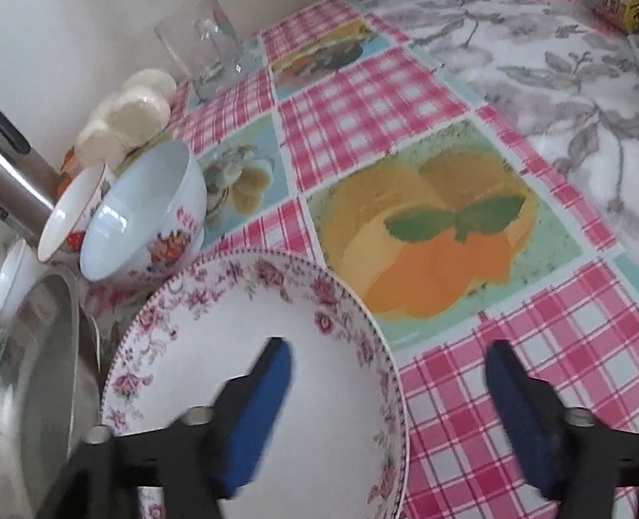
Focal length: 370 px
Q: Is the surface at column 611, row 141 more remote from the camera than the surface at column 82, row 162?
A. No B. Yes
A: A
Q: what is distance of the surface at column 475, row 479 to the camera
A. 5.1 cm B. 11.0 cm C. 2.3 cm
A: B
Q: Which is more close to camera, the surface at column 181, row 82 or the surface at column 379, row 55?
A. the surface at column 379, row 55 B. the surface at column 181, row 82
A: A
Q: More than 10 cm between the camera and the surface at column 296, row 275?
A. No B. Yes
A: B
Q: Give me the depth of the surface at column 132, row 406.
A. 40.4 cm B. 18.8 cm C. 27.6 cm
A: B
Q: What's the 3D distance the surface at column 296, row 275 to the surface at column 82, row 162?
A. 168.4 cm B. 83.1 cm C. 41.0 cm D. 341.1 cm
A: C
